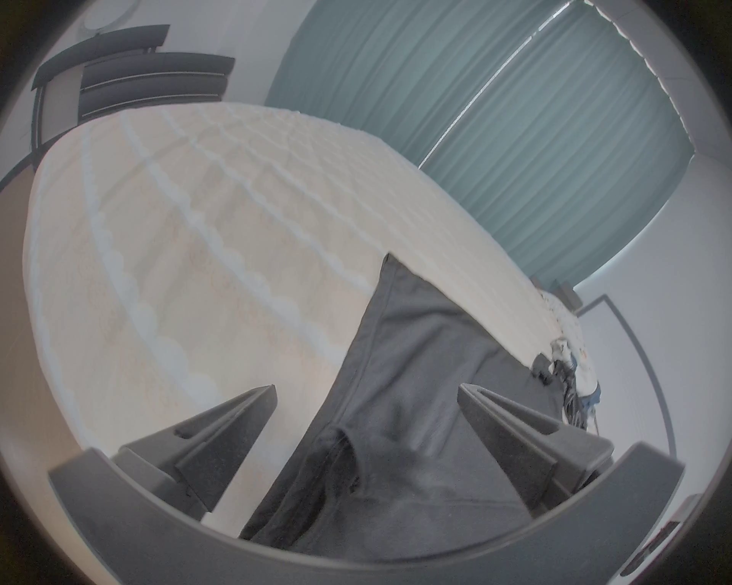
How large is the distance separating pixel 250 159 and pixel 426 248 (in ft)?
1.045

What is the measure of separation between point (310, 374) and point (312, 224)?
16.1 cm

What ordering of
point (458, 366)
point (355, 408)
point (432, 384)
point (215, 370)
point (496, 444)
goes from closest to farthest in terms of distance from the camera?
point (496, 444), point (215, 370), point (355, 408), point (432, 384), point (458, 366)

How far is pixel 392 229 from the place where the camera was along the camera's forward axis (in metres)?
0.316

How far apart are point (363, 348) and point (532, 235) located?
1798 millimetres

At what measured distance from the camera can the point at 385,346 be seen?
0.166 metres

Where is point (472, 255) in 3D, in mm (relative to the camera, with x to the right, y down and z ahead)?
(299, -103, 509)

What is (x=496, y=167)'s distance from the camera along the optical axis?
1.105 meters

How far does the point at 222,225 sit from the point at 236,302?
3.12 inches

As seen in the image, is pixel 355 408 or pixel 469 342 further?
pixel 469 342

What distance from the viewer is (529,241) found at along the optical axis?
4.217ft

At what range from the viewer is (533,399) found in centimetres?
27.0

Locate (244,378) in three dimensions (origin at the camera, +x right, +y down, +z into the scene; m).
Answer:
(-0.072, 0.051, 0.100)

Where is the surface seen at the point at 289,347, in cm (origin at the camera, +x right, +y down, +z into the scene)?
(-5.1, 3.8, 12.7)

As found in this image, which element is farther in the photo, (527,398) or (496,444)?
(527,398)

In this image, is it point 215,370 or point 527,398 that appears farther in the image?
point 527,398

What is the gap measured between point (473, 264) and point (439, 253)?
0.551ft

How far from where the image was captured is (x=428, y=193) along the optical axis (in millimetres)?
681

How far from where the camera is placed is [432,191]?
30.53 inches

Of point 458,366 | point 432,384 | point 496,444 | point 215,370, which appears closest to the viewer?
point 496,444

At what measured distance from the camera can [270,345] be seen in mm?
121

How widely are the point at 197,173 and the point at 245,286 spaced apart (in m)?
0.164

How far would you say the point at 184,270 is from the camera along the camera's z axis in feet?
0.358
